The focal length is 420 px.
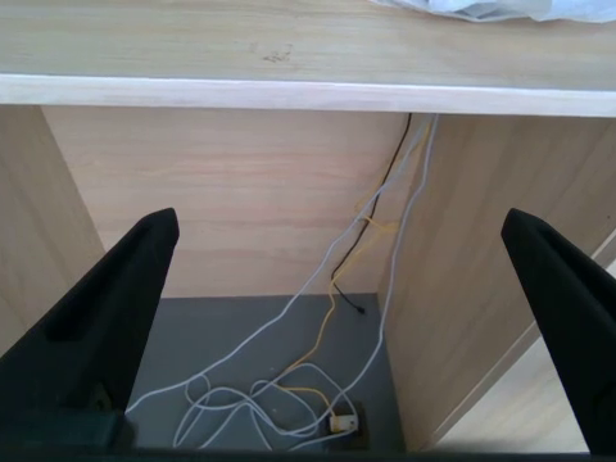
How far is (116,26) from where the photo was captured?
0.920ft

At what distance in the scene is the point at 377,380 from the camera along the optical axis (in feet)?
3.57

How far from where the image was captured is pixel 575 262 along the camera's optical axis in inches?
4.11

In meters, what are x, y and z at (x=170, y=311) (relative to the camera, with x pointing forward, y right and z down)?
(1.183, -0.390, 0.228)

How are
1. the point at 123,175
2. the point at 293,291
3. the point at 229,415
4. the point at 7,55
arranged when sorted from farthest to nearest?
the point at 293,291 → the point at 229,415 → the point at 123,175 → the point at 7,55

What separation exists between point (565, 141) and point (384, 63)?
0.31m

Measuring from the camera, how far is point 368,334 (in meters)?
1.16

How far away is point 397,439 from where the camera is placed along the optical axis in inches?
39.71

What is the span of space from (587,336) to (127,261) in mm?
105

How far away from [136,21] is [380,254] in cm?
89.2

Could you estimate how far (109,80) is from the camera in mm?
248

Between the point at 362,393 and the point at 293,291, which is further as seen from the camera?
the point at 293,291

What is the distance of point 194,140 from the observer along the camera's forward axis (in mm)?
822

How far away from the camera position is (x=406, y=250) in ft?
3.20

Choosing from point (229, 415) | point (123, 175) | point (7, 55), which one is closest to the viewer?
point (7, 55)

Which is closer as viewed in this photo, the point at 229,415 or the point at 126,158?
the point at 126,158

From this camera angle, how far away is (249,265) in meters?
1.12

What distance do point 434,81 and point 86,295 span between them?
0.24 m

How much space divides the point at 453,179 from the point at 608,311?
67.1 cm

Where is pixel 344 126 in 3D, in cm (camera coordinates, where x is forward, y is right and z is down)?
(81.7, 6.8, -19.8)

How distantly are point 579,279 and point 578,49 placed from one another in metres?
0.29

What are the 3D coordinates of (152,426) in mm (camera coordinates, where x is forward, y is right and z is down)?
(992, -371, 465)

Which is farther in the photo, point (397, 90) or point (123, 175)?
point (123, 175)
